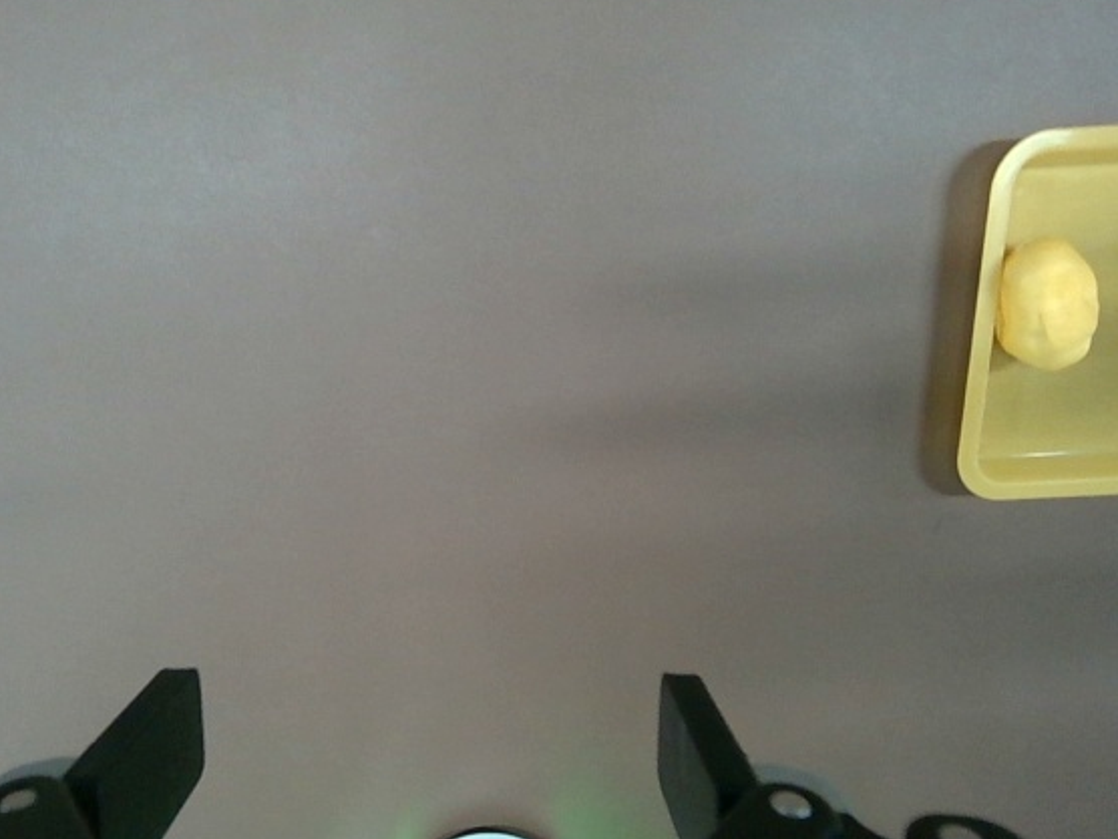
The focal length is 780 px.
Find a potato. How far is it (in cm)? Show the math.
Pixel: (1048, 302)
Opposite edges: (1047, 238), (1047, 369)
Span in pixels = 369 - 238 = 131 px
True span: about 9.1 cm
Depth = focal length * true span / span in pixels = 780 * 9.1 / 131 = 54.2 cm
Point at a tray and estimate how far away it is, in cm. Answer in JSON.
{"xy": [978, 465], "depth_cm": 58.2}
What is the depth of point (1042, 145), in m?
0.53
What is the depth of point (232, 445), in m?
0.59
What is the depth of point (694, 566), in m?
0.61
